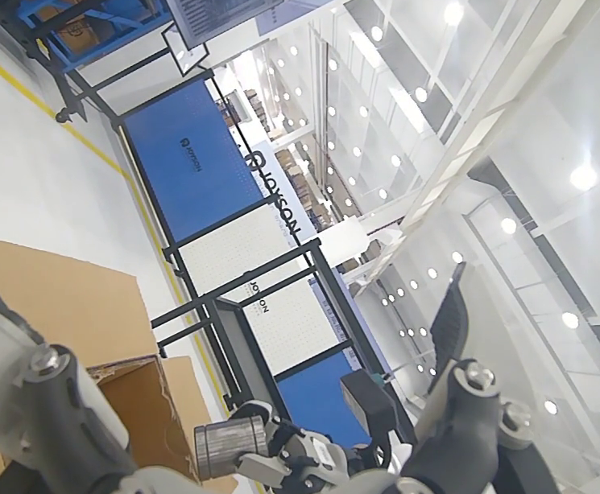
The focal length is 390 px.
range offset point (435, 268) behind point (83, 248) ... 425 cm
point (598, 224) observed depth ... 484 cm
point (204, 465)–point (216, 393) distance ... 282 cm
distance camera to point (325, 430) ... 299 cm
farther from viewpoint point (278, 465) vs point (216, 393) ... point (216, 393)
